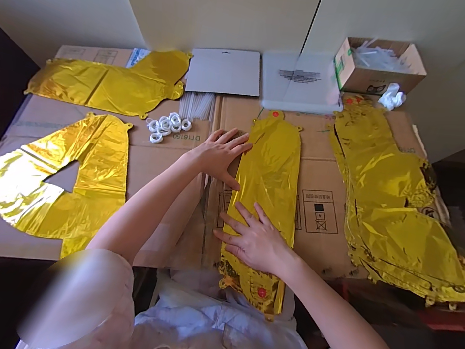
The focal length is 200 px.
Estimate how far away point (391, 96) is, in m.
0.50
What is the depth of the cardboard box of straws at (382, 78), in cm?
53.5
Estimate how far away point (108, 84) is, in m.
0.53
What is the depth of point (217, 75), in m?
0.54
